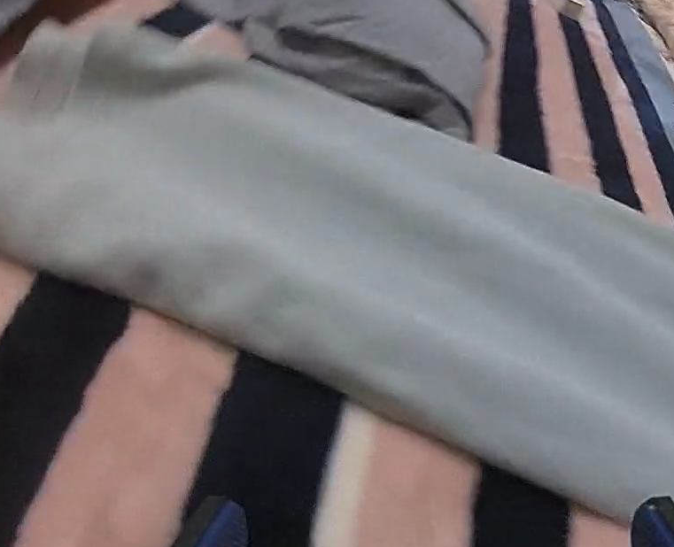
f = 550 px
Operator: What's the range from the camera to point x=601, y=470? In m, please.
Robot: 0.14m.
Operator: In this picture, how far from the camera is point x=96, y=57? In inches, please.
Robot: 7in.
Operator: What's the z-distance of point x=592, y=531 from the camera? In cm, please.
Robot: 14cm.
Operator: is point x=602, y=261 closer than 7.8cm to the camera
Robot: No.
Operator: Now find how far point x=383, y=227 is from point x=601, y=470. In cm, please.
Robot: 11cm.
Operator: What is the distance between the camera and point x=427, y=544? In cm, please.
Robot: 12cm.
